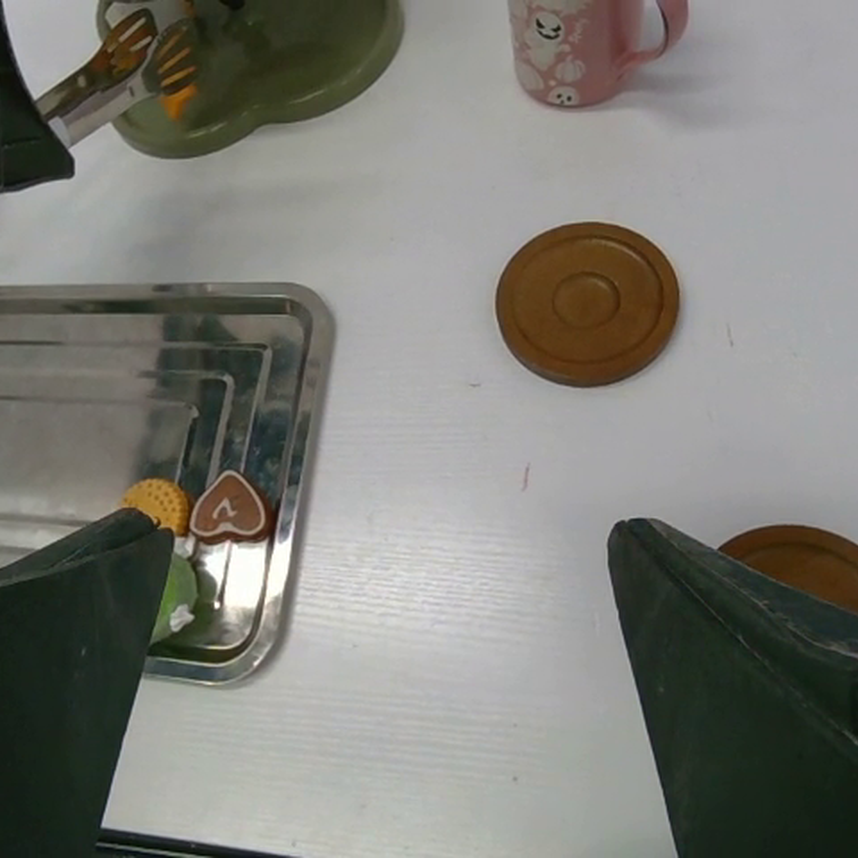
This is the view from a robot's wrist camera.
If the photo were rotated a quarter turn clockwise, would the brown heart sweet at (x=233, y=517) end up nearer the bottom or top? top
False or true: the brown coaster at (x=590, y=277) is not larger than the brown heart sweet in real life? false
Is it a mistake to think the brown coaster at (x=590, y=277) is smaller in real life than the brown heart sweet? yes
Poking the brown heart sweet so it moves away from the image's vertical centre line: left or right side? right
